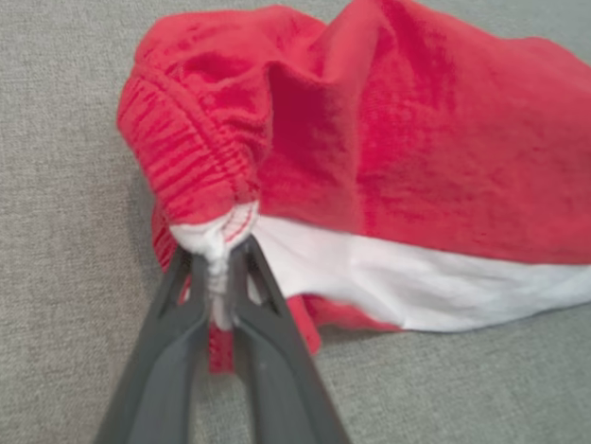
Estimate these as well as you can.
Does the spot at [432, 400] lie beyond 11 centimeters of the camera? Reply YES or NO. YES
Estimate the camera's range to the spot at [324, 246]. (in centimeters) About 14.2 centimeters
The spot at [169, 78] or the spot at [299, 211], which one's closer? The spot at [169, 78]
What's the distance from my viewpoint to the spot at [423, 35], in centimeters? About 14.4 centimeters
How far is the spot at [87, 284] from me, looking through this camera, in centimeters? About 14.0 centimeters
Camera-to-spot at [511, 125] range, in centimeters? About 15.4 centimeters
